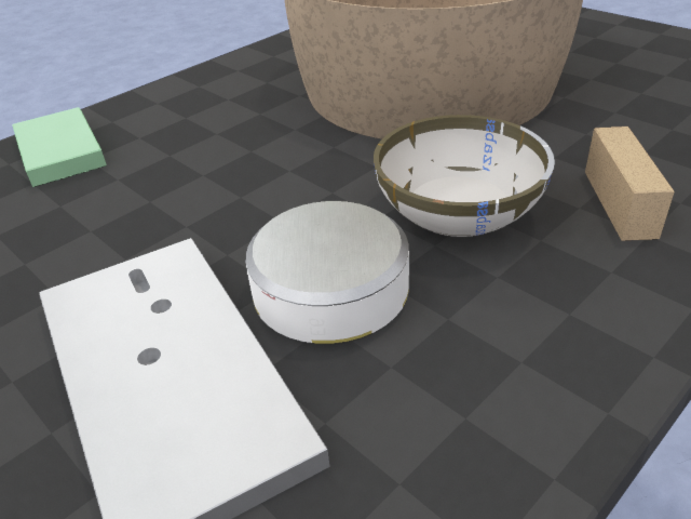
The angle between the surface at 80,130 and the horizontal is 0 degrees.
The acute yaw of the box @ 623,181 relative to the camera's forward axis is 3 degrees.
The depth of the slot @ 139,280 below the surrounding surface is 10 mm.
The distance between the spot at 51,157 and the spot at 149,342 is 222 mm.
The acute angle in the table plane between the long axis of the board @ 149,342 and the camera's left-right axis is 60 degrees.
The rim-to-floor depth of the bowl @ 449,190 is 34 mm.
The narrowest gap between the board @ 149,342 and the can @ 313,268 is 10 mm.
